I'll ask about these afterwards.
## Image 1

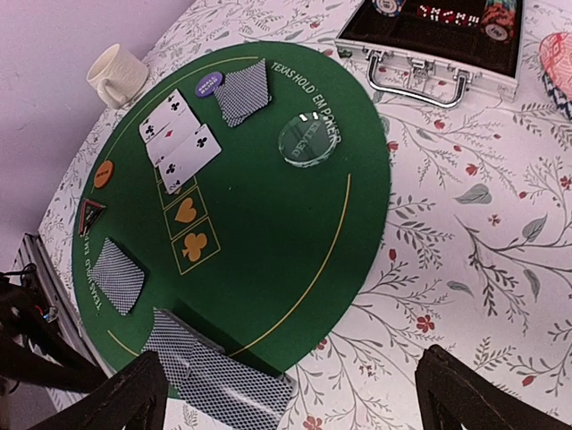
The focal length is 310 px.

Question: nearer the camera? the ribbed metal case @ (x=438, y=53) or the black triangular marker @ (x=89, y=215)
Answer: the ribbed metal case

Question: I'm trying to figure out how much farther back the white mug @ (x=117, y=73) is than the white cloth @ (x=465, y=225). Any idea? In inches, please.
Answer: 8.8 inches

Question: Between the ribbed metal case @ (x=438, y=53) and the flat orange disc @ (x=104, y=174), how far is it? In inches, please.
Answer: 19.3 inches

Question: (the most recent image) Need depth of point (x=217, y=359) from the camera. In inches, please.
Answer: 9.3 inches

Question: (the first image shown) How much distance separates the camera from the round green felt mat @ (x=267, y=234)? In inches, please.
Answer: 11.2 inches

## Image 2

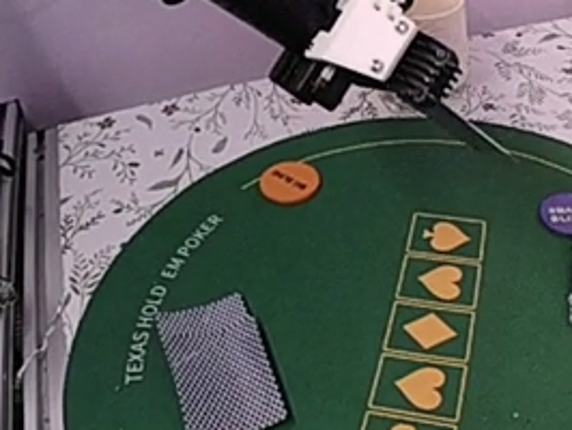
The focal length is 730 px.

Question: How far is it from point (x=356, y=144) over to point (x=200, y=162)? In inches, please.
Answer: 5.3 inches

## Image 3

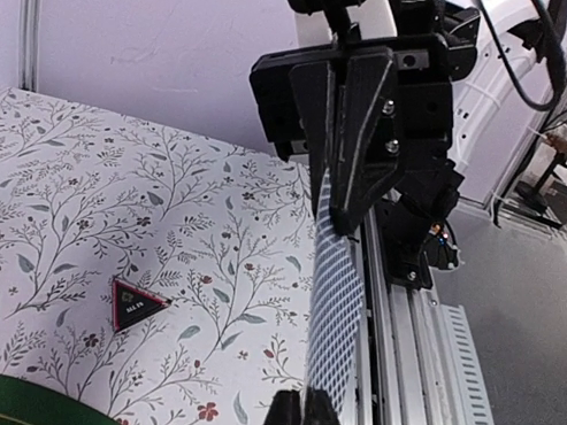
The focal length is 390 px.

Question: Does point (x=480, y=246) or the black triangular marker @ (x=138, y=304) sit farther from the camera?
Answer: point (x=480, y=246)

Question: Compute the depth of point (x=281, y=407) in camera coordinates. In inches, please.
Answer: 3.2 inches

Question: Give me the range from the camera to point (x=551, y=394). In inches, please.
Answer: 15.1 inches

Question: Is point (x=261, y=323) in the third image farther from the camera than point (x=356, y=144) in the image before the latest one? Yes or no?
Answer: no

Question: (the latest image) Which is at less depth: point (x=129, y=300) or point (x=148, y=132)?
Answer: point (x=129, y=300)

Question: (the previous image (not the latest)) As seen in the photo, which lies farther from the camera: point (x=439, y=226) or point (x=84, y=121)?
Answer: point (x=84, y=121)

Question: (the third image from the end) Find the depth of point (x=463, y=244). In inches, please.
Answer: 8.5 inches

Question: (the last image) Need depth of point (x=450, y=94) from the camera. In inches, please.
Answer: 7.0 inches

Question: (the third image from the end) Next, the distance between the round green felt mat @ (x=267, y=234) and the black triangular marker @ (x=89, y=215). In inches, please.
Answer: 12.1 inches

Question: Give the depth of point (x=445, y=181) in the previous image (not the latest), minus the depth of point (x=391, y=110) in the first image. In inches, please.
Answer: 11.8 inches

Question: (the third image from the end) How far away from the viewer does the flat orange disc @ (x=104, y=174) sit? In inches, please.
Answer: 16.9 inches

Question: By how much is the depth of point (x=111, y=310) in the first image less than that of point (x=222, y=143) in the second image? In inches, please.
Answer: 12.8 inches

